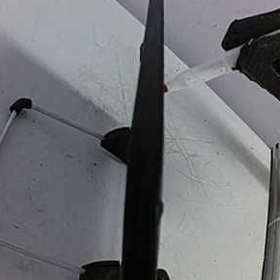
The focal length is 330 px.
The distance from the camera to pixel (74, 255) exceeds that to the marker located at (226, 64) by 10.8 cm.
Measured from the camera, pixel (270, 170) is 65.9 cm away.
The depth of pixel (17, 137) is 29.8 cm.
Pixel (270, 170) and the marker located at (226, 64) sit about 57.1 cm from each other.
Measured in 3D, the distance from pixel (221, 235) to pixel (74, 255) is 21.7 cm.
The camera is separated from pixel (121, 154) by 37.1 cm.
